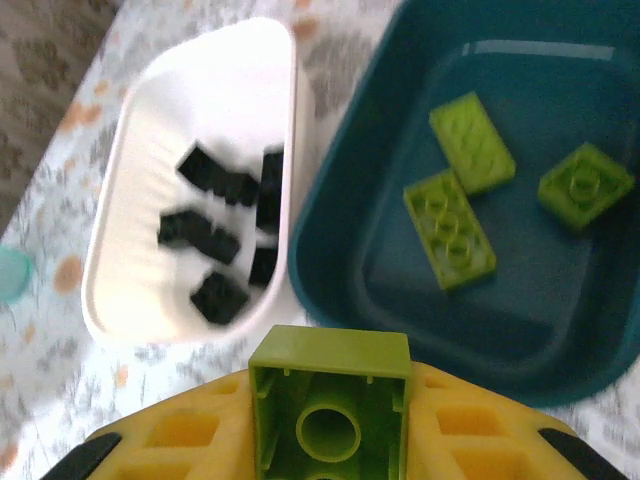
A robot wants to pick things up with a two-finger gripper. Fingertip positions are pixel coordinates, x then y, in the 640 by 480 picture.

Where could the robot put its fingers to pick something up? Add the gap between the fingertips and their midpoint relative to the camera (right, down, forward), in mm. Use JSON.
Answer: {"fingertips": [[407, 252], [493, 217]], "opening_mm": 55, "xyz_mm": [79, -2, 242]}

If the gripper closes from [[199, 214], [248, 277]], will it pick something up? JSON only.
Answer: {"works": true}

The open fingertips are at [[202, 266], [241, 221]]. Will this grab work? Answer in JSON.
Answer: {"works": true}

